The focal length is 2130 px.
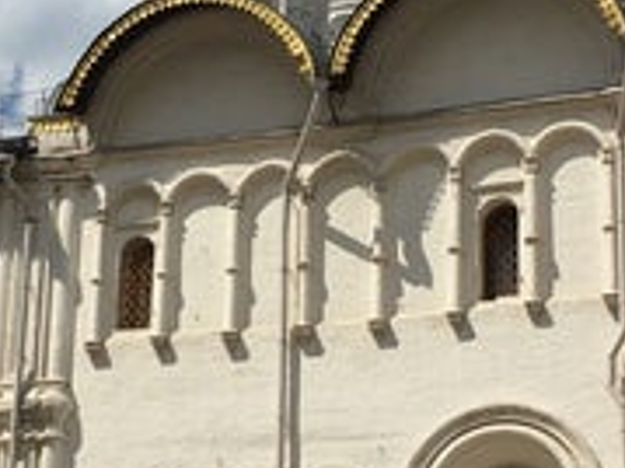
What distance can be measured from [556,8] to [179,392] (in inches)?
217

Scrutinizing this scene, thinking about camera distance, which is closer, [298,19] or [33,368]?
[33,368]

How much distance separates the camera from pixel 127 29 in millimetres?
23234

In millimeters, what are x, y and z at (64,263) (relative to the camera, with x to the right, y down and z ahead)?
(-2705, 324, 23122)

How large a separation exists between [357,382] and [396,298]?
95cm

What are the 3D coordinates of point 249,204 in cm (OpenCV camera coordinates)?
(-67, -31, 2259)

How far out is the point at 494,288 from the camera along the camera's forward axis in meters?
21.4

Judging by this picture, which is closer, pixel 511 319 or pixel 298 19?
pixel 511 319

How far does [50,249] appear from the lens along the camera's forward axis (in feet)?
76.3

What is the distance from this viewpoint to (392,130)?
22.1 meters

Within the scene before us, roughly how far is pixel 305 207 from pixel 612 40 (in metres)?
3.57

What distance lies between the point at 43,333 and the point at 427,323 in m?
4.36

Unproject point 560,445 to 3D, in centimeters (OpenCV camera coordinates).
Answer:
(234, 200, 2027)

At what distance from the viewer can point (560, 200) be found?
69.8 ft

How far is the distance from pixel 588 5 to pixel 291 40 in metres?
3.11

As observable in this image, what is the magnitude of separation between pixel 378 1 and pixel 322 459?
476 centimetres

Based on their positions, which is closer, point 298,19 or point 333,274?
point 333,274

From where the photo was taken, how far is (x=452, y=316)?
2112 centimetres

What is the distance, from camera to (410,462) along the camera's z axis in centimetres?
2076

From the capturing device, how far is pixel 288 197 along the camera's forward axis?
2226cm

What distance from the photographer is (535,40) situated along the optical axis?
2194 centimetres
